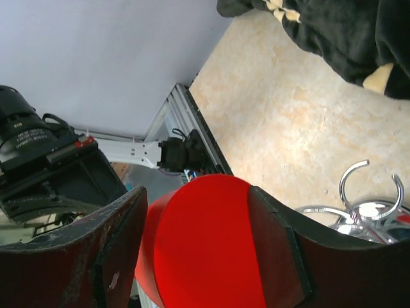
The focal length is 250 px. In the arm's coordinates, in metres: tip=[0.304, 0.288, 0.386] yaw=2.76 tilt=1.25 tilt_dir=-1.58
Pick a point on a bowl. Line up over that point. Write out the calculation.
Bowl: at (205, 250)
Where the gripper would land: (369, 201)
Gap right in the image: about 0.018 m (measured parallel to the ground, though from here the point appears left of the landing spot)
Gap up in the image: about -0.032 m
Image right, in the arm's axes = (cos(yaw), sin(yaw)) = (cos(2.76), sin(2.76)) = (-0.928, 0.372)
Image up, in the arm's axes = (-sin(yaw), cos(yaw)) = (-0.372, -0.928)
Move = gap right * image right + gap up * image up = 0.018 * (-0.928, 0.372) + (-0.032) * (-0.372, -0.928) = (-0.005, 0.036) m
New position = tip + move = (0.304, 0.288) + (-0.005, 0.036) = (0.299, 0.324) m
Distance to move = sqrt((-0.005)^2 + 0.036^2) = 0.036 m
Already lined up (within 0.02 m)? 0.036 >= 0.02, so no
